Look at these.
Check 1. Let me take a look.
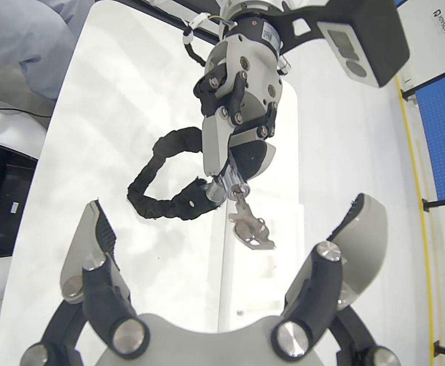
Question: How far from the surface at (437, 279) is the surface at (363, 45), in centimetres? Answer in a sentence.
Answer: The vector from the surface at (363, 45) to the surface at (437, 279) has a length of 329.7 centimeters.

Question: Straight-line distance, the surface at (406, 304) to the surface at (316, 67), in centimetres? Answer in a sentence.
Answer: Measured in 3D, the distance from the surface at (406, 304) to the surface at (316, 67) is 236.0 centimeters.

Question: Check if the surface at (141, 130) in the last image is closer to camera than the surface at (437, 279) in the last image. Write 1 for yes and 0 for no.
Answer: 1

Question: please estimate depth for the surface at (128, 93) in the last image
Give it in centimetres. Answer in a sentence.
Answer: The surface at (128, 93) in the last image has a depth from the camera of 45.4 centimeters.

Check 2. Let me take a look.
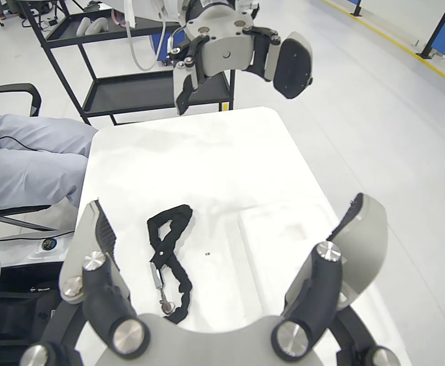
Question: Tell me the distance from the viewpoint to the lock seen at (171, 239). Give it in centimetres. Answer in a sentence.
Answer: In this image, the depth of the lock seen at (171, 239) is roughly 45.6 centimeters.

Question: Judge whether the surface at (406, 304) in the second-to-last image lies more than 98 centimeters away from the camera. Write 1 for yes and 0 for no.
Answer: 1

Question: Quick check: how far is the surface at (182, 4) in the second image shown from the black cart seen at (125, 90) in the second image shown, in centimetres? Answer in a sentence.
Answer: The distance separating the surface at (182, 4) in the second image shown and the black cart seen at (125, 90) in the second image shown is roughly 110.1 centimeters.

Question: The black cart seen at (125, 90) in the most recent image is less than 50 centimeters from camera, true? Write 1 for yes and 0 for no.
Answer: 0

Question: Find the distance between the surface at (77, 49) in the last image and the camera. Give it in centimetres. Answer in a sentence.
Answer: The scene depth at the surface at (77, 49) in the last image is 246.1 centimeters.

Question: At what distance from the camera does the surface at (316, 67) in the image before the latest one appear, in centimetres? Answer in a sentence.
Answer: Along the camera's viewing axis, the surface at (316, 67) in the image before the latest one is 201.4 centimeters out.

